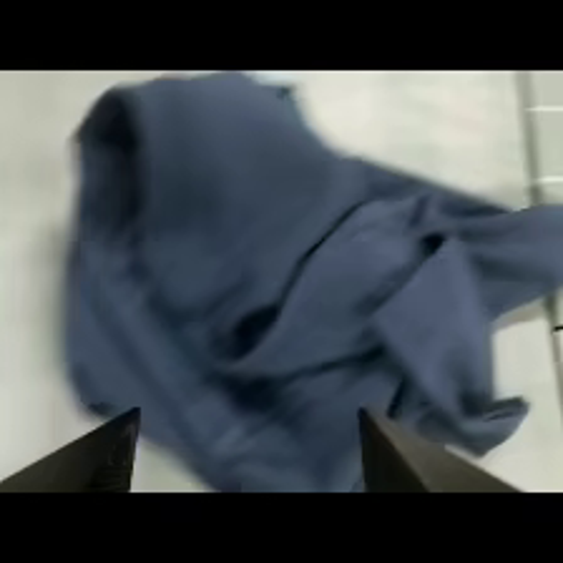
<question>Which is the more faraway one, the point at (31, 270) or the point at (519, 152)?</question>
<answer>The point at (519, 152) is more distant.</answer>
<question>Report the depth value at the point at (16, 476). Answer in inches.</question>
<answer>Maybe 5.5 in.</answer>
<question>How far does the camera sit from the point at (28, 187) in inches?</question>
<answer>It's 13.4 in away.</answer>
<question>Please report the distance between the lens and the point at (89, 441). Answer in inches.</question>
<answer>Maybe 6.4 in.</answer>
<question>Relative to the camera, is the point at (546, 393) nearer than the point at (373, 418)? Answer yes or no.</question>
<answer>No</answer>
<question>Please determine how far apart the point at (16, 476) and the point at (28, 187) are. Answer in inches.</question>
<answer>Close to 9.5 in.</answer>
